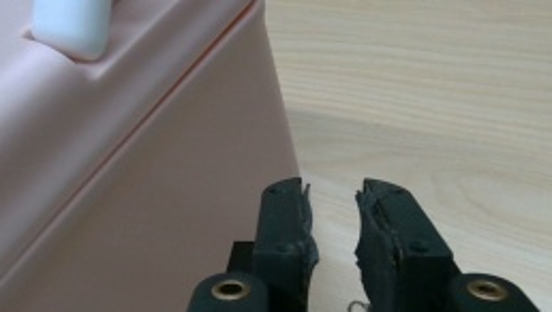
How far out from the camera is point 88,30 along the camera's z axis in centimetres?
12.4

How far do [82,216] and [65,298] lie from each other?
0.89 inches

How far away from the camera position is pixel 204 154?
0.17 meters

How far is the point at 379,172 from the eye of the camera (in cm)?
26.3

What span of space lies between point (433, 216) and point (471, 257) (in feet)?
0.10

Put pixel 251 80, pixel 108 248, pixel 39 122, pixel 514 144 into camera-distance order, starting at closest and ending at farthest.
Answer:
pixel 39 122
pixel 108 248
pixel 251 80
pixel 514 144

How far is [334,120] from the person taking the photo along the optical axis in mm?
299

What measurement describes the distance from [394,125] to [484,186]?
6.8cm

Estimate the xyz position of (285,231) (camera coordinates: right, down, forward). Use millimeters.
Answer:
(2, 13, 81)

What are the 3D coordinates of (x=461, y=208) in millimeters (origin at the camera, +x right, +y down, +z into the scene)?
(95, 27, 235)

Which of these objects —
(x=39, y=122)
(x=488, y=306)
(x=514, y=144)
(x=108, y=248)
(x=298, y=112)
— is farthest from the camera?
(x=298, y=112)

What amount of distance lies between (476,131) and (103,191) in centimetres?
21.7

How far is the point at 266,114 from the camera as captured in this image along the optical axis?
19.8 cm

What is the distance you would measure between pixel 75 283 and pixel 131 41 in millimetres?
68

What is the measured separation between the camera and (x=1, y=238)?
10.5 cm

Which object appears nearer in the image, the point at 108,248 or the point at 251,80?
the point at 108,248

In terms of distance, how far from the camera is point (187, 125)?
155 millimetres

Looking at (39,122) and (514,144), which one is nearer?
(39,122)

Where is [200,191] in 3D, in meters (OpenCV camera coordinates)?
(-0.027, 0.013, 0.168)

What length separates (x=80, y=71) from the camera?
123 millimetres

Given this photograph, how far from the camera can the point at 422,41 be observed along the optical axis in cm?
33.8

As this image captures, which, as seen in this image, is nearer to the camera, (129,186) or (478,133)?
(129,186)

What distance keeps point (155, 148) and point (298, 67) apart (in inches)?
8.68
